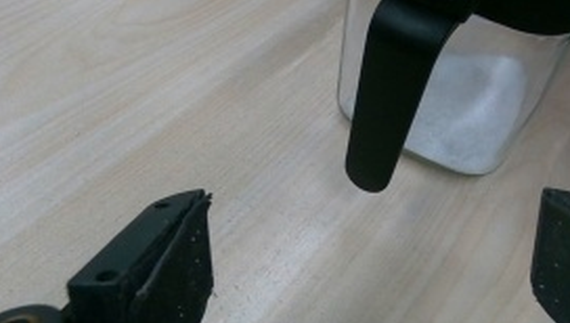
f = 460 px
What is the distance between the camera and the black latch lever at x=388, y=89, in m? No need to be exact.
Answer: 0.12 metres
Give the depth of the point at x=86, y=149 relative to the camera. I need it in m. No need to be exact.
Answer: 0.18 metres
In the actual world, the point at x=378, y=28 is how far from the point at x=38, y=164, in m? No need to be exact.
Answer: 0.13 metres
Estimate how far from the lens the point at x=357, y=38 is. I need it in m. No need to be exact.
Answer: 0.15 metres
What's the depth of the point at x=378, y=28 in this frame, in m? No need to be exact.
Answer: 0.11 metres
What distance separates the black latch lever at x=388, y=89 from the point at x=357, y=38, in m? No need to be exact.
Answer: 0.04 metres
